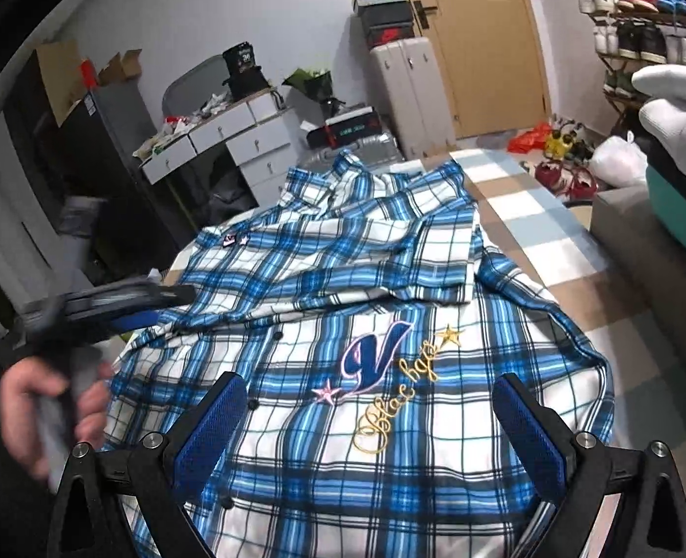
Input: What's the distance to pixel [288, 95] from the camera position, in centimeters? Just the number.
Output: 159.2
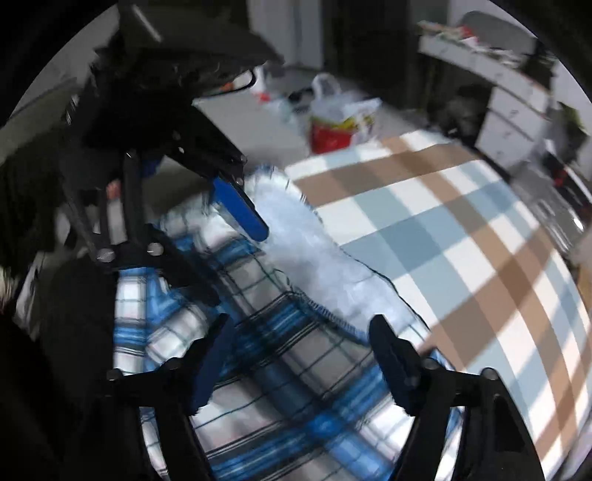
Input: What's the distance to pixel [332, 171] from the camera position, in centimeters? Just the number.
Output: 29.8
